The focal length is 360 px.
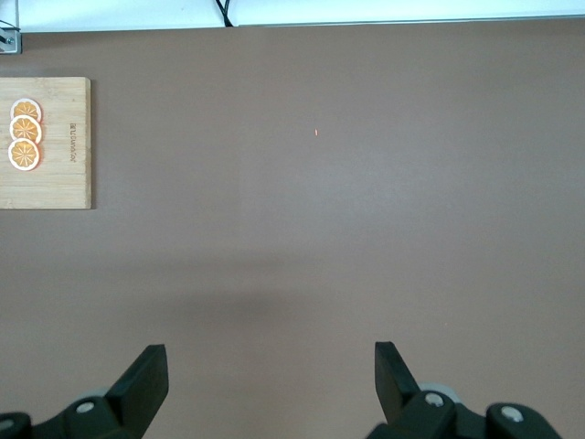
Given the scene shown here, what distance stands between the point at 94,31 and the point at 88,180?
0.899ft

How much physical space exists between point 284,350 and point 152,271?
0.28 meters

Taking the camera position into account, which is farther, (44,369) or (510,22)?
(44,369)

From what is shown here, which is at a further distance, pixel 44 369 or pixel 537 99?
pixel 44 369

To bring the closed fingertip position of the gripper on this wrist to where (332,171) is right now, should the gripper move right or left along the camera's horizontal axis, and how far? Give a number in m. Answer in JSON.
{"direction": "right", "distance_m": 0.077}

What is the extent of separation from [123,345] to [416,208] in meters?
0.59

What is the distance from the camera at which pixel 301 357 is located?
0.64 m

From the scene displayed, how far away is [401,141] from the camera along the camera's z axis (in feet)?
2.05

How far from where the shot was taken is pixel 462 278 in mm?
624

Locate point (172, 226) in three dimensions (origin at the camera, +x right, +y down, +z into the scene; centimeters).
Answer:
(-22.3, 1.0, 64.2)

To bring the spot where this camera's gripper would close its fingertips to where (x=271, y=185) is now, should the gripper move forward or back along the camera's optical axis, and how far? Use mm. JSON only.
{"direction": "forward", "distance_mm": 470}

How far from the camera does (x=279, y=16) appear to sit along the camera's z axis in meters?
0.63

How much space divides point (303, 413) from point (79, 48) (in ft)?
2.57

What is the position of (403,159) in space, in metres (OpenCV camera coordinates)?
(0.192, -0.109, 0.625)

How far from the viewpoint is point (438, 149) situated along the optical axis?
24.50 inches

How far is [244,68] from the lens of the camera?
0.63 metres

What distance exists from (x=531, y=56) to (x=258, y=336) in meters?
0.69

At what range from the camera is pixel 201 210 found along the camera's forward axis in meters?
0.64

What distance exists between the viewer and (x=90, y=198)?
0.64m

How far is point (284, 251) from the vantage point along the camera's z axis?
2.083 ft

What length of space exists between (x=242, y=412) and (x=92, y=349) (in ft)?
0.99

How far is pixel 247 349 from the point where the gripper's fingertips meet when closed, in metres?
0.51

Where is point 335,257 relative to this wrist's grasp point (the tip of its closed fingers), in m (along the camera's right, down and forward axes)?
(0.082, 0.005, 0.468)

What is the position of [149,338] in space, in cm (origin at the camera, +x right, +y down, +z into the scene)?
(-26.7, 21.7, 64.6)
